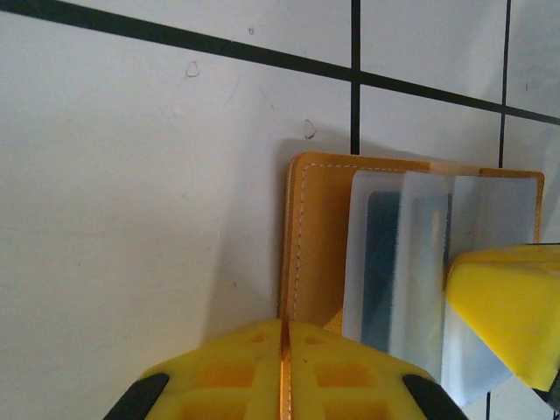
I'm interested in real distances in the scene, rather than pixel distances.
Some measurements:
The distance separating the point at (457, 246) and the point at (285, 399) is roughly 84 mm.
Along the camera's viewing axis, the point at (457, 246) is 128 mm out.
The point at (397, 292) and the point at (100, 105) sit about 93 mm from each other.
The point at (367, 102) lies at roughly 109 mm from the camera.
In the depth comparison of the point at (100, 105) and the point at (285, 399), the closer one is the point at (100, 105).
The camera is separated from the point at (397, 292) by 105 mm.
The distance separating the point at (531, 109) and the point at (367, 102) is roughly 127 mm.
